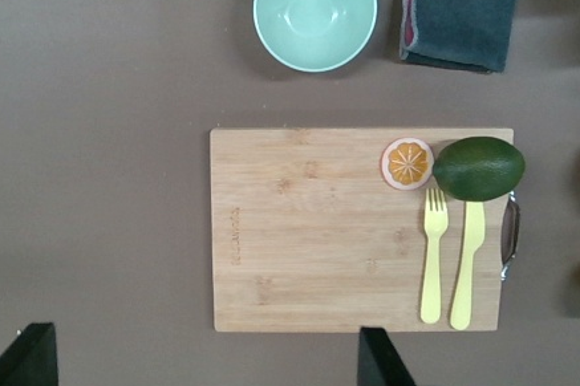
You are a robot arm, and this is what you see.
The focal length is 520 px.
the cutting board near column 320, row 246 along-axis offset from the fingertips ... 407 millimeters
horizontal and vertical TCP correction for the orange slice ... Right 188 millimeters, up 6 millimeters
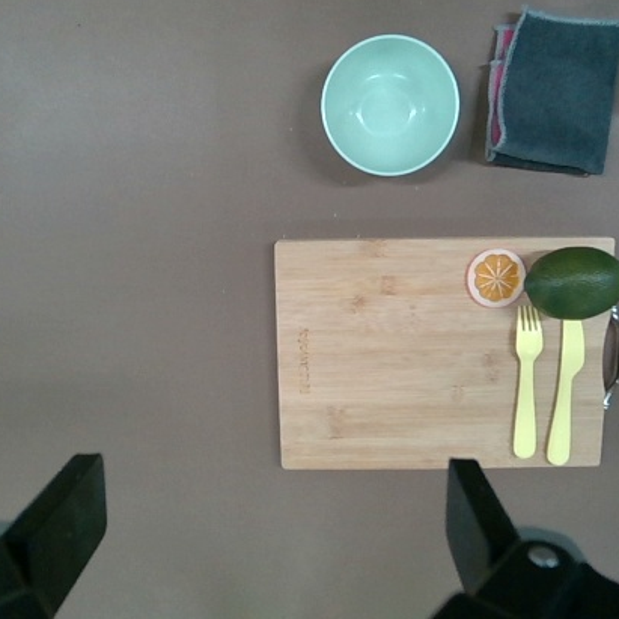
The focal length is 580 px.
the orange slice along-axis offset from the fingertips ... 399 millimeters
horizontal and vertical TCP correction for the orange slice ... Right 183 millimeters, up 1 millimeter
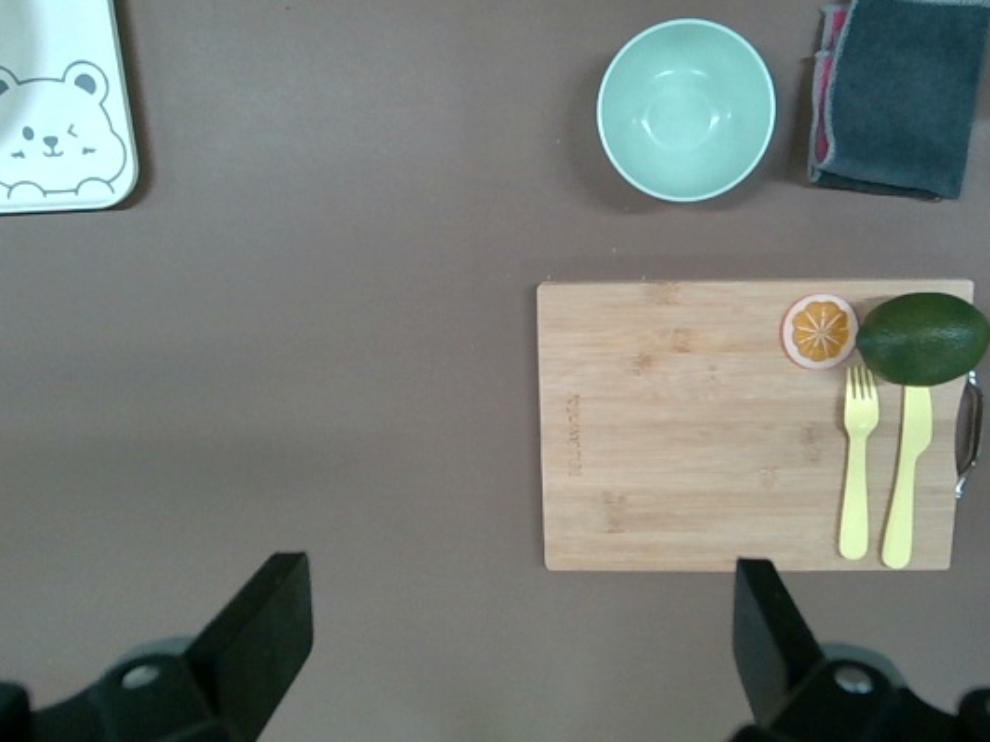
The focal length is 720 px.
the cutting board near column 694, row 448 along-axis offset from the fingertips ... 397 millimeters
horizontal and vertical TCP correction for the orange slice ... Right 197 millimeters, up 3 millimeters
